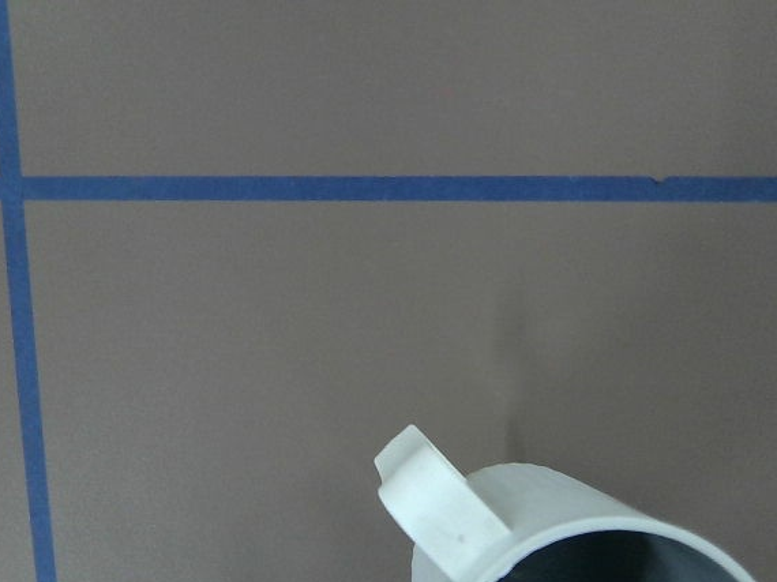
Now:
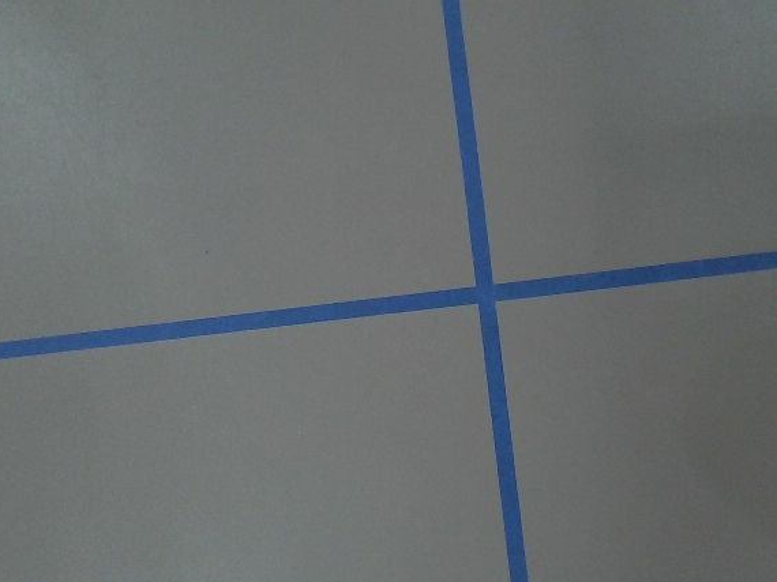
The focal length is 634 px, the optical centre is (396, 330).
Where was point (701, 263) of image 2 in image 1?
[292, 180]
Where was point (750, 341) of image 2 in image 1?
[343, 292]
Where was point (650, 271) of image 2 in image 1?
[225, 182]
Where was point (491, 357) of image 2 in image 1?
[17, 271]
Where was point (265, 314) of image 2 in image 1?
out of view
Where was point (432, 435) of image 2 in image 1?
out of view
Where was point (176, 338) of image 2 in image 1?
out of view
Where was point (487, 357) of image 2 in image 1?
[12, 271]
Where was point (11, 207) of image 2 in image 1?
out of view
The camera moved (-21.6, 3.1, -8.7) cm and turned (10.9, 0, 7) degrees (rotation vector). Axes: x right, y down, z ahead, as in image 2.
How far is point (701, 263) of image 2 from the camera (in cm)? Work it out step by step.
Match in image 1: (292, 180)
Lens distortion: small
Corrected for the turn = (292, 180) rotated by (-10.9, 0, -7) degrees = (285, 316)
Disparity in x = 285 − 701 = -416 px
Pixels from centre = 285 − 396 = -111 px
Depth = (focal length × move right − pixels from centre × move ahead) / disparity = (634 × (-21.6) − (-111) × (-8.7)) / (-416) = (-13694.4 − 965.7) / (-416) = -14660.1 / (-416) = 35.2 cm
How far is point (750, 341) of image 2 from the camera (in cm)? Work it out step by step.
Match in image 1: (343, 292)
Lens distortion: small
Corrected for the turn = (343, 292) rotated by (-10.9, 0, -7) degrees = (346, 420)
Disparity in x = 346 − 750 = -404 px
Pixels from centre = 346 − 396 = -50 px
Depth = (focal length × move right − pixels from centre × move ahead) / disparity = (634 × (-21.6) − (-50) × (-8.7)) / (-404) = (-13694.4 − 435) / (-404) = -14129.4 / (-404) = 35.0 cm
